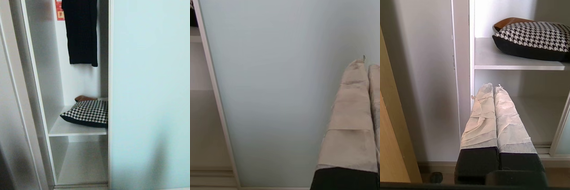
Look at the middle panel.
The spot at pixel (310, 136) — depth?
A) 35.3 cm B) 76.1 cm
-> B
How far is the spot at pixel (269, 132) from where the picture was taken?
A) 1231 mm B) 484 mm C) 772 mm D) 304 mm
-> C
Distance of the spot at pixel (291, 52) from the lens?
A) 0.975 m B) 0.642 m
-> B
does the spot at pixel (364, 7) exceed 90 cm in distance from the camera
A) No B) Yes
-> A
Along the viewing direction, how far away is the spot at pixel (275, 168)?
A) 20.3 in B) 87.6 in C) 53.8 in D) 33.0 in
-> D
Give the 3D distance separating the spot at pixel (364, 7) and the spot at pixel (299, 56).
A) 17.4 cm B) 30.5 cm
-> A
